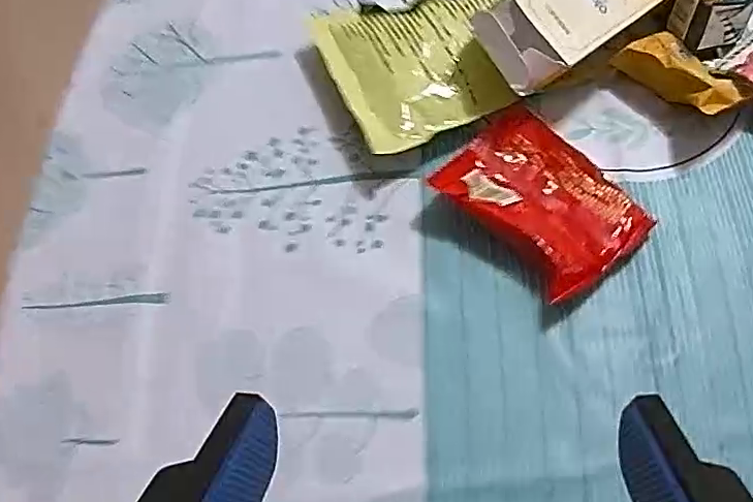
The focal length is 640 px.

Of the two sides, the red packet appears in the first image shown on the right.
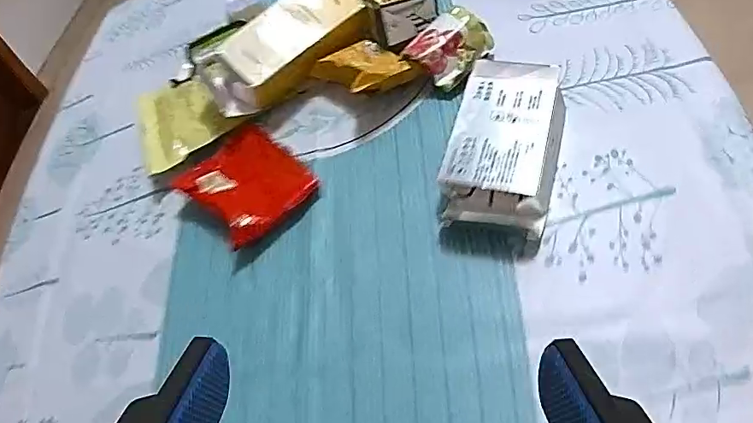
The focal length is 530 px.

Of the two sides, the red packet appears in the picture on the left.
